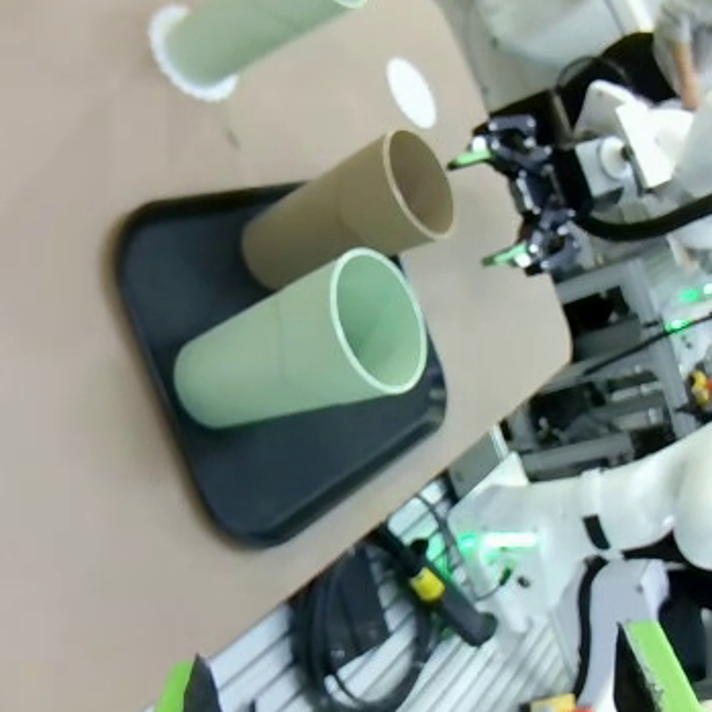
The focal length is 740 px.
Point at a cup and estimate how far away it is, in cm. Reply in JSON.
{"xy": [245, 376], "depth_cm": 44.7}
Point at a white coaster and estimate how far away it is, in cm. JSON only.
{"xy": [213, 92], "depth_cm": 59.9}
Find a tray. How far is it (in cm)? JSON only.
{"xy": [268, 478], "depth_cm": 54.8}
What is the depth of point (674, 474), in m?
0.874
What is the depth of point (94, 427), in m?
0.442
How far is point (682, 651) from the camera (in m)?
2.235
